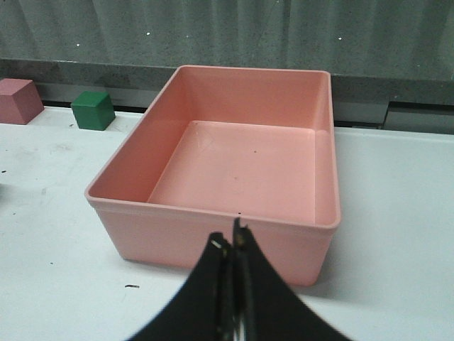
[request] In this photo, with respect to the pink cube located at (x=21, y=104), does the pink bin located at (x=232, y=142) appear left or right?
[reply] Right.
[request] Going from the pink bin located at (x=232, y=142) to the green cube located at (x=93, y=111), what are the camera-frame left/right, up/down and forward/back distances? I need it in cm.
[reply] Left: 23.4cm, up: 5.3cm, forward: 2.6cm.
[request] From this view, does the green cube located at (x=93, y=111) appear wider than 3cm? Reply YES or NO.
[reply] YES.
